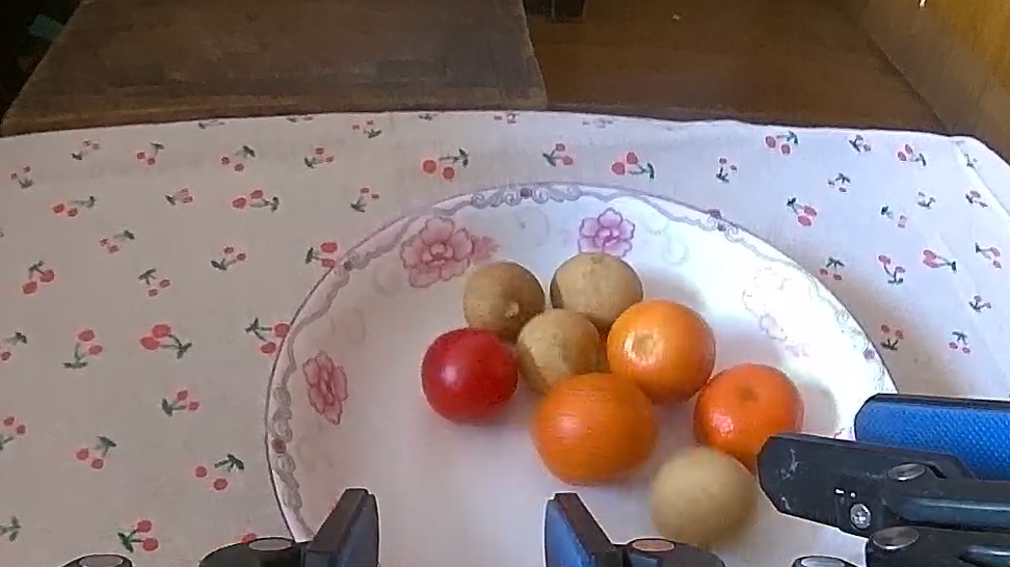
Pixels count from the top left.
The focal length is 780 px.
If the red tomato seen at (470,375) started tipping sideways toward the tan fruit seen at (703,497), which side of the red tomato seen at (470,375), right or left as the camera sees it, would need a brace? right
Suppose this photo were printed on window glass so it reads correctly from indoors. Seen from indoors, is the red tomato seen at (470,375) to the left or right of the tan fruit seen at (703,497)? left
